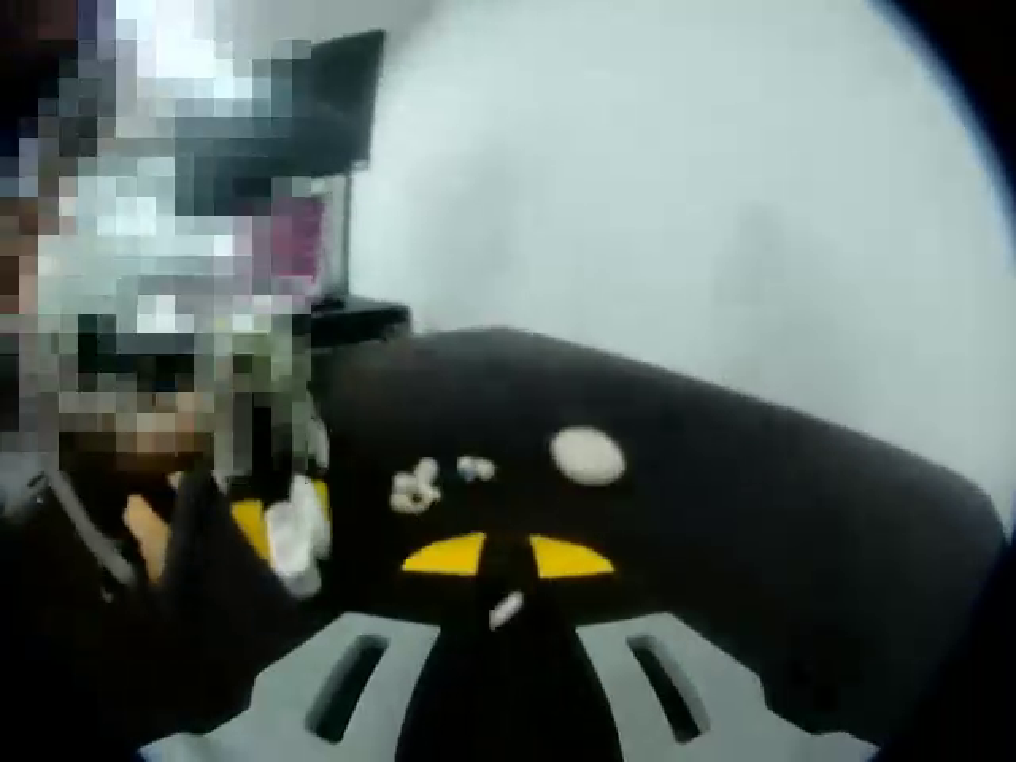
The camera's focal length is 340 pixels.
1. I need the width of the shut oval white case at (x=588, y=456). Roughly is fine.
0.06 metres
2. Compare the depth of the shut oval white case at (x=588, y=456) and the held case at (x=294, y=535); which is closer to the camera?
the held case
